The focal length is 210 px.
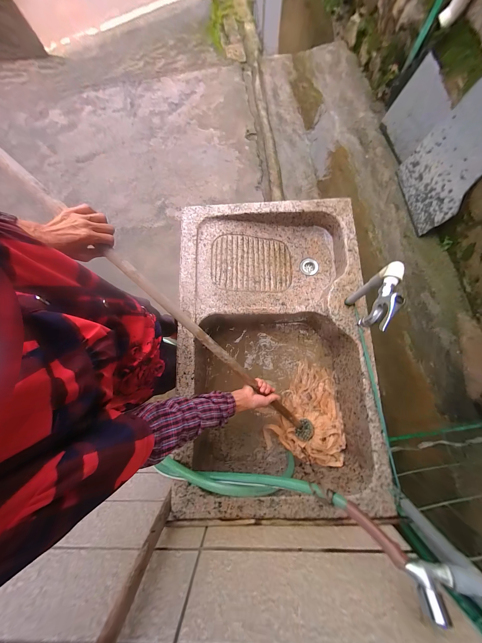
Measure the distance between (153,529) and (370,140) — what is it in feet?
7.547

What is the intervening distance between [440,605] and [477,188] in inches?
64.18

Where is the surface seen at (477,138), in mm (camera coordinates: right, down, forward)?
(1194, -925, 1043)

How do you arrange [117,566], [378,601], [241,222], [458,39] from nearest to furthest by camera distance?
1. [378,601]
2. [117,566]
3. [241,222]
4. [458,39]

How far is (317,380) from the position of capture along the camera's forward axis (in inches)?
27.59

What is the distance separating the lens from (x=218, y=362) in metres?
0.731

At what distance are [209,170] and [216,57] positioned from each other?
1.088 m

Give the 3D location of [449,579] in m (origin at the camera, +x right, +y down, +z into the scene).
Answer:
(0.294, 0.362, 0.290)

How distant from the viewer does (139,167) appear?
1.439 meters

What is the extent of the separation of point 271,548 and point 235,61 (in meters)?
2.646

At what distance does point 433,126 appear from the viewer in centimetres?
118.0

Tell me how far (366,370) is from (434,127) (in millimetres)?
1587

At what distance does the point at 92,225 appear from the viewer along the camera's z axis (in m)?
0.376

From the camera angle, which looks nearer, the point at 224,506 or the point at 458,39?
the point at 224,506

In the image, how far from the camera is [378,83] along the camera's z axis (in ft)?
4.837

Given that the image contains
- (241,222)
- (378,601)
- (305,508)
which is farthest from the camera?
(241,222)

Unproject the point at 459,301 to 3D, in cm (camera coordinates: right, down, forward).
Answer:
(129.4, -11.6, 122.4)

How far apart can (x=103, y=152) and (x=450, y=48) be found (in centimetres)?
211.0

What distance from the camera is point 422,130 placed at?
1233 millimetres

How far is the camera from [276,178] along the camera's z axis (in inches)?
56.28

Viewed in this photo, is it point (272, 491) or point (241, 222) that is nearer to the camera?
point (272, 491)

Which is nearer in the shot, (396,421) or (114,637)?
(114,637)

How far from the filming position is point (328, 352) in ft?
2.428
